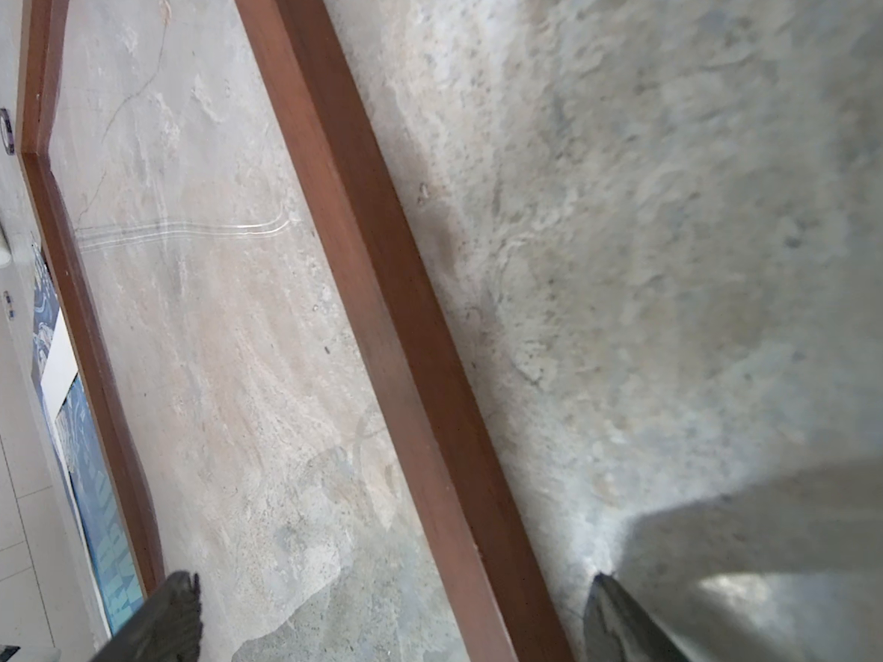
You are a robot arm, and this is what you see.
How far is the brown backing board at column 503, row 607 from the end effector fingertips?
Approximately 1.1 inches.
